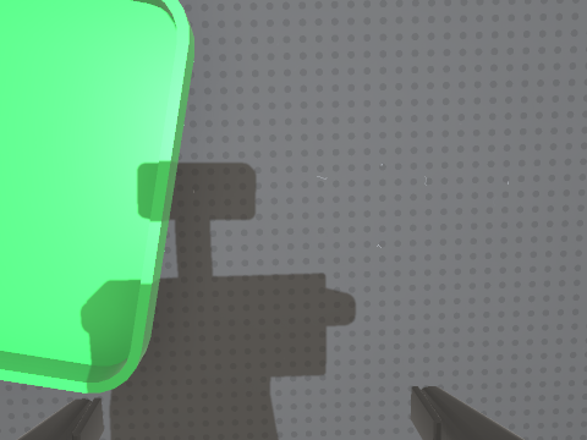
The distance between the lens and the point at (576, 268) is 333 millimeters.
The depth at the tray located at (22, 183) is 290 millimeters.
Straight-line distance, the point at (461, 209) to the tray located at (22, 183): 292 millimeters.
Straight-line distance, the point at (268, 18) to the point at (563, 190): 227 millimeters.
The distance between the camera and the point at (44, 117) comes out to 287 millimeters.
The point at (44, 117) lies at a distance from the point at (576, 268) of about 370 millimeters.
